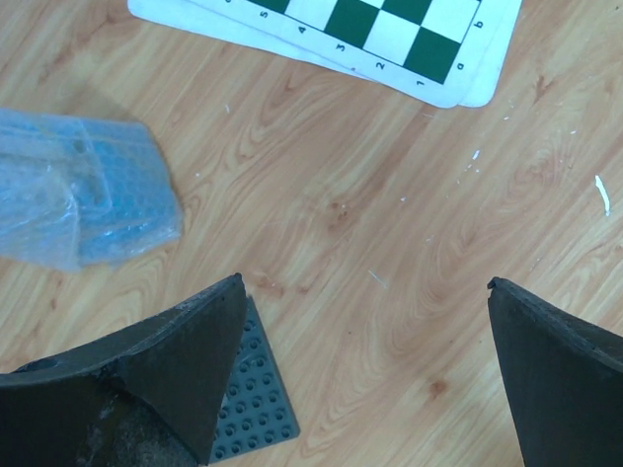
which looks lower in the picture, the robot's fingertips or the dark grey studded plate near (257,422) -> In the picture, the dark grey studded plate near (257,422) appears lower than the robot's fingertips.
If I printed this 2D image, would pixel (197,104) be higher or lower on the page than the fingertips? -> Pixel (197,104) is higher in the 2D image.
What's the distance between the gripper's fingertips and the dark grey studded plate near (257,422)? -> Looks like 280 mm.
